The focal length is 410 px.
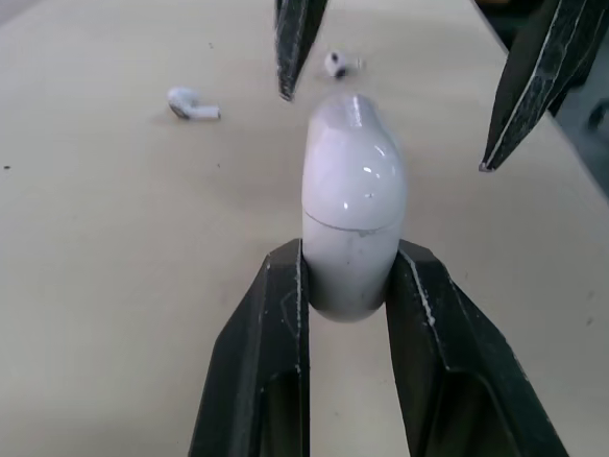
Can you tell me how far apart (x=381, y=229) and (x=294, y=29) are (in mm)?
70

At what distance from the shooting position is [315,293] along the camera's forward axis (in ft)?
0.279

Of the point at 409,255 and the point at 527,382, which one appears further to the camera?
the point at 409,255

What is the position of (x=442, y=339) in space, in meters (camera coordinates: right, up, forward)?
(0.021, -0.017, 0.062)

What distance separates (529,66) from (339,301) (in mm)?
79

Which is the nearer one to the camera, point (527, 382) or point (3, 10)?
point (527, 382)

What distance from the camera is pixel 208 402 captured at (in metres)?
0.058

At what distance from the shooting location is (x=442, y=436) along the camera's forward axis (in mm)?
64

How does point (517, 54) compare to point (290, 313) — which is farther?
point (517, 54)

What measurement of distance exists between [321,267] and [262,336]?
2.1 centimetres

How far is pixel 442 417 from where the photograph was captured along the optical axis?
0.207 feet

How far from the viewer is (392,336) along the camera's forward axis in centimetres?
8.2

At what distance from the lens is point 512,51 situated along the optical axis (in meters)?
0.117

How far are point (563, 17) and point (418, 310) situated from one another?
86mm

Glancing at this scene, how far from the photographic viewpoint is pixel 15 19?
302 millimetres

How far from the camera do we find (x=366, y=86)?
273 mm

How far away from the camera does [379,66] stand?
11.61 inches

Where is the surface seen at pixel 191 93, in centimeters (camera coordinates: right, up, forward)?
(-6.6, 7.8, 24.0)

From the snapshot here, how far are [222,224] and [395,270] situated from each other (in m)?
0.102

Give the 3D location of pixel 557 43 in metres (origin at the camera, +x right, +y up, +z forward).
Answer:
(0.063, 0.046, 0.100)

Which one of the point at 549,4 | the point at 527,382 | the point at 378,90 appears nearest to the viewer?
the point at 527,382

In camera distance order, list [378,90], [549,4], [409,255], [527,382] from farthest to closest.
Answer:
[378,90] > [549,4] > [409,255] > [527,382]
